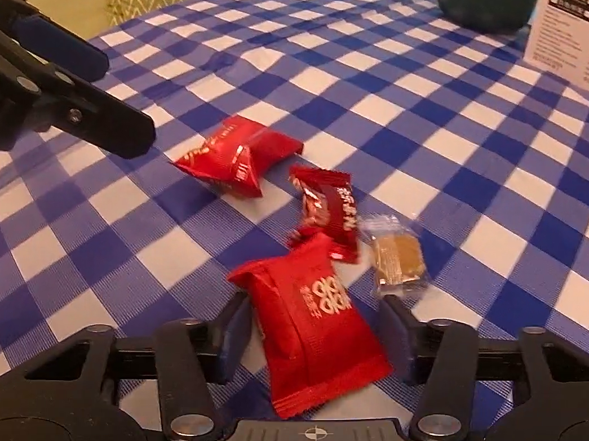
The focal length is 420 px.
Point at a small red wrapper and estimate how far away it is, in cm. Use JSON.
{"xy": [320, 348], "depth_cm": 13.9}
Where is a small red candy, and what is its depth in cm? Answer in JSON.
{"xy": [330, 208], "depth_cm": 19.4}
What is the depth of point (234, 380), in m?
0.14
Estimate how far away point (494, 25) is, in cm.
40.1
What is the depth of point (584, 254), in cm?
18.7
